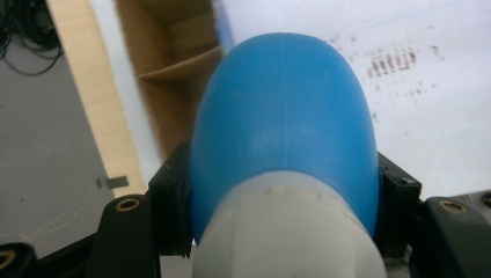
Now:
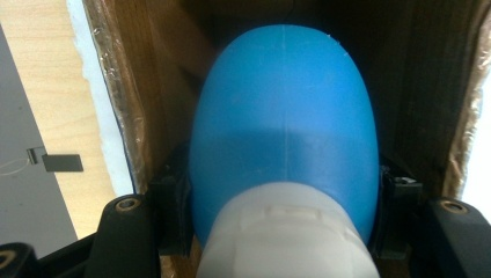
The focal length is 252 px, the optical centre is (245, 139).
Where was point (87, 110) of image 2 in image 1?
[130, 148]
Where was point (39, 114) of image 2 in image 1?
[104, 155]
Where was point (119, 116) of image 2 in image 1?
[151, 128]
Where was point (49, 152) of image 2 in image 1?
[109, 176]
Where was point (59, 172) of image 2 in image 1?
[115, 188]
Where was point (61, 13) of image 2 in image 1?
[115, 100]
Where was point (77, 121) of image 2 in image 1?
[124, 155]
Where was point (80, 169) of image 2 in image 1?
[127, 184]
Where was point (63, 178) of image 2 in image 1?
[118, 192]
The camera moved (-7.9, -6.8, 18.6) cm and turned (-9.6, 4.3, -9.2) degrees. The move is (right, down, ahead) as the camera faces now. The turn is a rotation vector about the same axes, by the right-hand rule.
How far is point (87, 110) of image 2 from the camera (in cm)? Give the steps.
Same point in image 1: (130, 148)
Lens distortion: small
Corrected for the turn = (130, 148) rotated by (9.6, -4.3, 9.2) degrees = (108, 84)
Disparity in y = 84 - 110 = -26 px
Pixels from centre = 84 - 139 = -55 px
Depth = (focal length × move down - pixels from centre × move ahead) / disparity = (252 × (-6.8) - (-55) × 18.6) / (-26) = (-1713.6 - (-1023)) / (-26) = -690.6 / (-26) = 26.6 cm
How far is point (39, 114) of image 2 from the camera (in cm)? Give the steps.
Same point in image 1: (104, 155)
Lens distortion: small
Corrected for the turn = (104, 155) rotated by (9.6, -4.3, 9.2) degrees = (79, 87)
Disparity in x = 79 - 39 = 40 px
Pixels from centre = 79 - 245 = -166 px
Depth = (focal length × move right - pixels from centre × move ahead) / disparity = (252 × (-7.9) - (-166) × 18.6) / 40 = (-1990.8 - (-3087.6)) / 40 = 1096.8 / 40 = 27.4 cm
